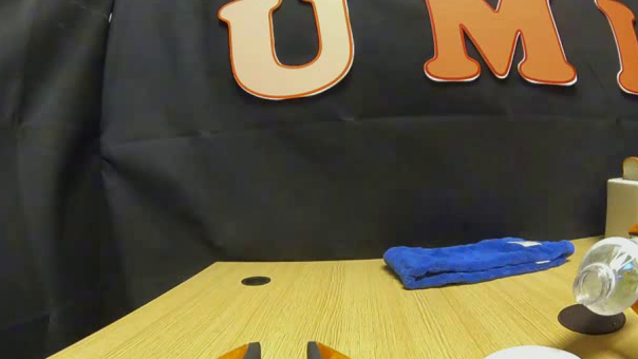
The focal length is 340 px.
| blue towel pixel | [476, 261] |
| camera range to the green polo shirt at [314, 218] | Can't see any green polo shirt |
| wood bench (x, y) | [363, 314] |
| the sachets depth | Not in the image |
